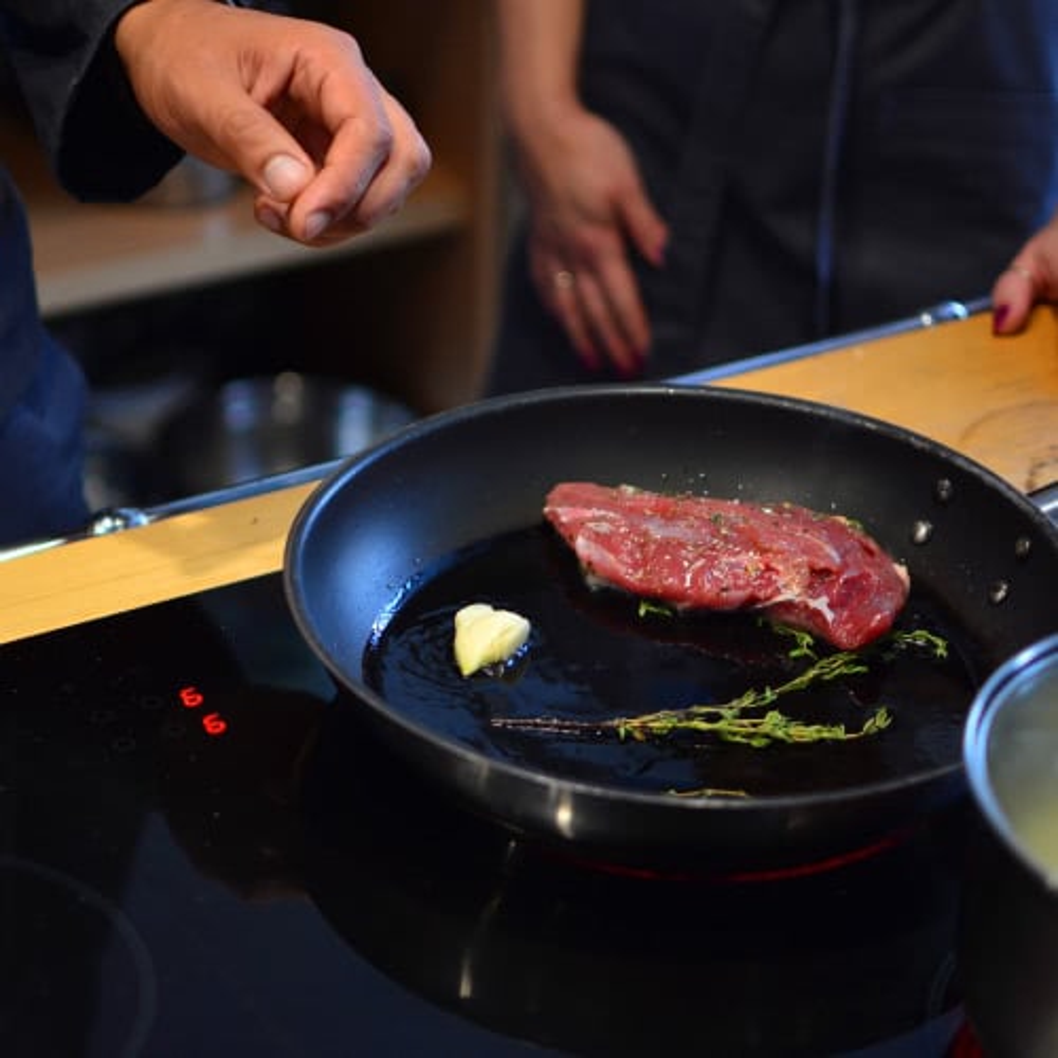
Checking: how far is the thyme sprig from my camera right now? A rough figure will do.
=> The thyme sprig sits about 82 cm away.
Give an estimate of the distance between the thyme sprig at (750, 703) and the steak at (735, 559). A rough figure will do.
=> It comes to 8 cm.
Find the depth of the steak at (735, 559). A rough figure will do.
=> The depth is 88 cm.
